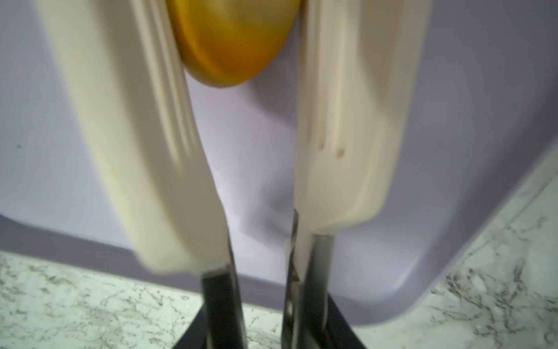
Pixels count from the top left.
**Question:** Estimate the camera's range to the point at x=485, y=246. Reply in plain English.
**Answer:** 12.0 centimeters from the camera.

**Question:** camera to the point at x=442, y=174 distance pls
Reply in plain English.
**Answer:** Roughly 9.7 centimeters.

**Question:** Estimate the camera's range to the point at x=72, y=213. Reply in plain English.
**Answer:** The depth is 10.8 centimeters.

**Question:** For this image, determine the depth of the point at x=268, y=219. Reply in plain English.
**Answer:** Estimated at 10.8 centimeters.

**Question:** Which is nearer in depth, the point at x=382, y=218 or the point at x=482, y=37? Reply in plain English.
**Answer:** The point at x=482, y=37 is in front.

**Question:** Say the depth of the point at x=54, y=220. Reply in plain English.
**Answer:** 11.0 centimeters from the camera.

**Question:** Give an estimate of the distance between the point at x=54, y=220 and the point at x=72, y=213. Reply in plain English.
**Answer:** They're about 1.3 centimeters apart.

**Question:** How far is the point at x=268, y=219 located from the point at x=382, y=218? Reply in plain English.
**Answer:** 6.3 centimeters or so.

